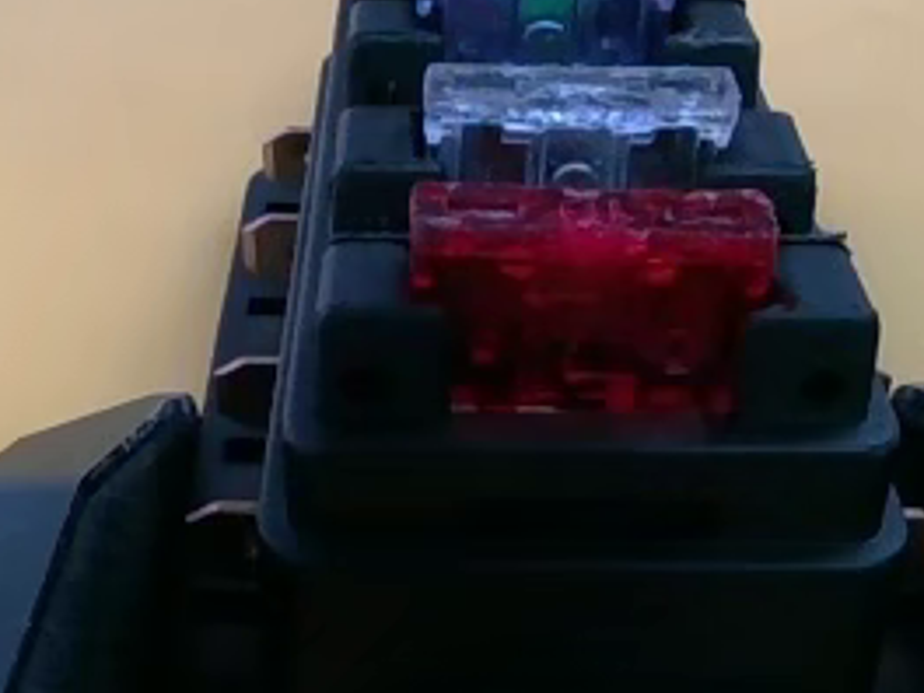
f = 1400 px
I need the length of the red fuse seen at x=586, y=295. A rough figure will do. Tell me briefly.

Estimated 2 cm.

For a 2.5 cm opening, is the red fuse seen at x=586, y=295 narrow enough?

yes

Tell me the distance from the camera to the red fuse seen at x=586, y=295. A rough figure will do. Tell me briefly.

Somewhere near 8 cm.

